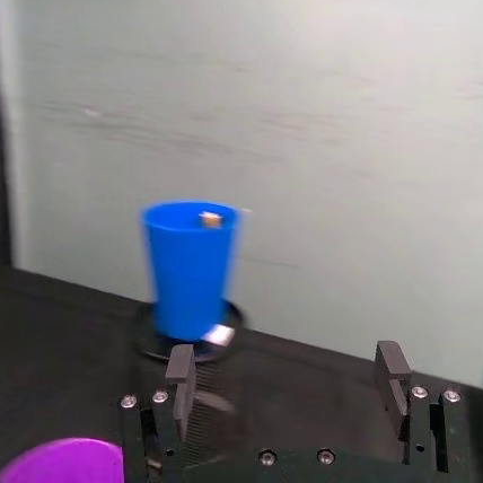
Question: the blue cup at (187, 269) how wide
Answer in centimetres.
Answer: approx. 5 centimetres

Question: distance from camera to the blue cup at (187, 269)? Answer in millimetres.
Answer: approx. 272 millimetres

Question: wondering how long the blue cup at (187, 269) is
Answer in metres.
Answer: approx. 0.10 metres

